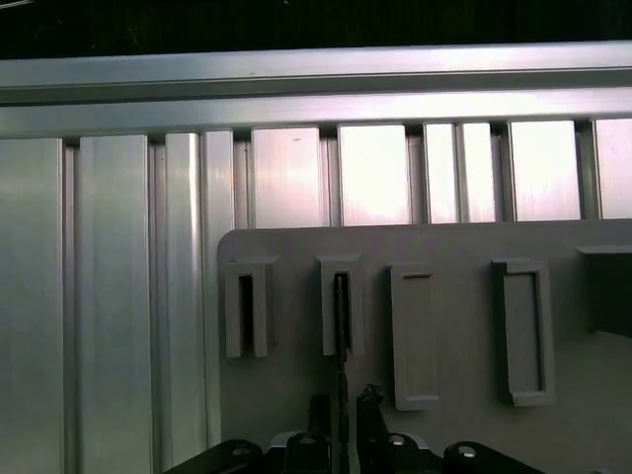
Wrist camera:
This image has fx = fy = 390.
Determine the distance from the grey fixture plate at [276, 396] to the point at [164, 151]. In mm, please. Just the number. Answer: 121
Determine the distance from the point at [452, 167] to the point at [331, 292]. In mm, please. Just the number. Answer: 84
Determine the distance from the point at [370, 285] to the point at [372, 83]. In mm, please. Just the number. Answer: 93
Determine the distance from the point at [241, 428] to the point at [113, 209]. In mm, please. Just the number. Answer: 112
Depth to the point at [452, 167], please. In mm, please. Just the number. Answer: 180
